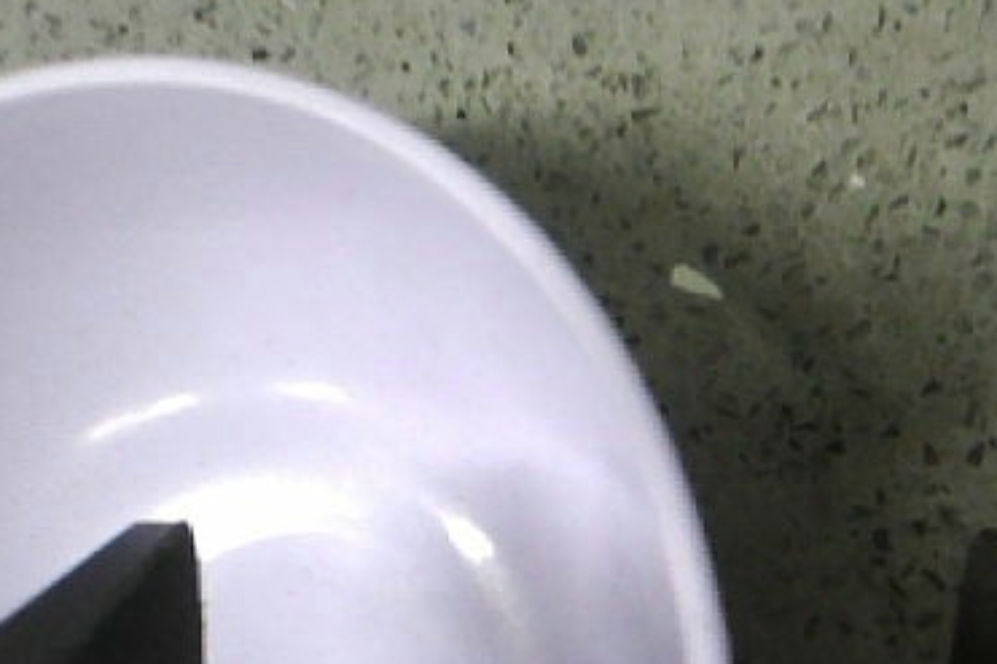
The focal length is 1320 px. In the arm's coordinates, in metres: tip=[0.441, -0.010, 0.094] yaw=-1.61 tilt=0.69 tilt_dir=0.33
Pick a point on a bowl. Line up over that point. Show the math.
Bowl: at (90, 299)
Spot straight below the gripper: (625, 625)
Offset right in the image ≈ -0.068 m
Offset up in the image ≈ 0.039 m
Image right, in the arm's axes = (cos(yaw), sin(yaw)) = (cos(-1.61), sin(-1.61)) = (-0.039, -0.999)
Image up, in the arm's axes = (-sin(yaw), cos(yaw)) = (0.999, -0.039)
Move = offset right × image right + offset up × image up = -0.068 × (-0.039, -0.999) + 0.039 × (0.999, -0.039) = (0.042, 0.066) m
Target = tip + move = (0.441, -0.010) + (0.042, 0.066) = (0.483, 0.056) m
Distance to move = √(0.042² + 0.066²) = 0.078 m
Lined up already (within 0.02 m)? 0.078 ≥ 0.02, so no
